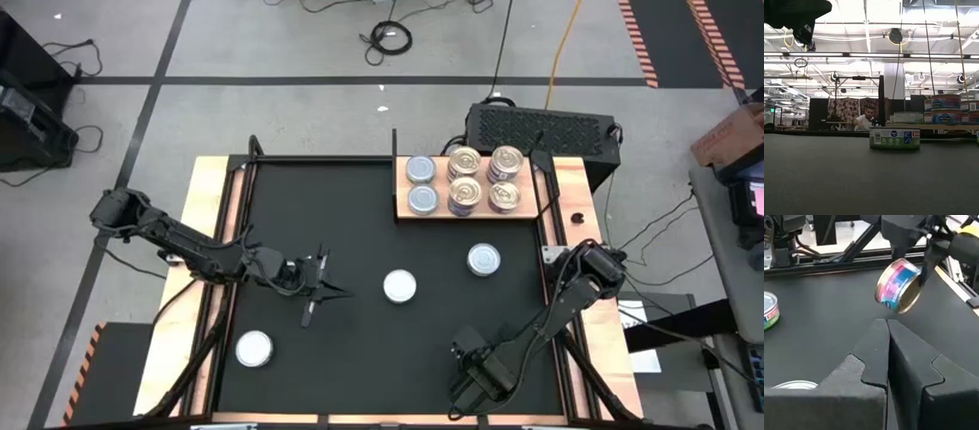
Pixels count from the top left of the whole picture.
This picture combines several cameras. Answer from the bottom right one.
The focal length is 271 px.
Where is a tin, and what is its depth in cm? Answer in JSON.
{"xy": [895, 286], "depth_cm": 41.7}
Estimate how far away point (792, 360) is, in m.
0.383
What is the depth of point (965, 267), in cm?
69.5
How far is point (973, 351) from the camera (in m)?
0.388
